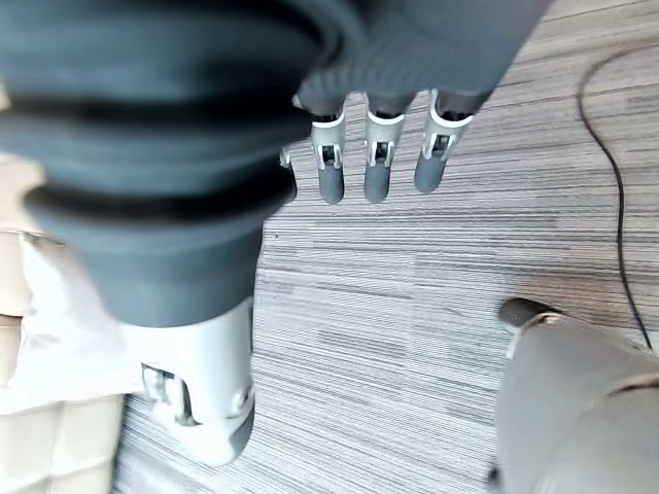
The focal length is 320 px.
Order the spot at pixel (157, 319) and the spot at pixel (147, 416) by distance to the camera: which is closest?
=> The spot at pixel (157, 319).
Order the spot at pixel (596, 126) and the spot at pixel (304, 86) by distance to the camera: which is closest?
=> The spot at pixel (304, 86).
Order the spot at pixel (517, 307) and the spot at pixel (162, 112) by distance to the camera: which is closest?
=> The spot at pixel (162, 112).
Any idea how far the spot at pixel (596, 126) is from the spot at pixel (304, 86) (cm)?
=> Approx. 74.8 centimetres.
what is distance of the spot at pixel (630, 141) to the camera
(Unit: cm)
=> Approx. 55.4 centimetres.
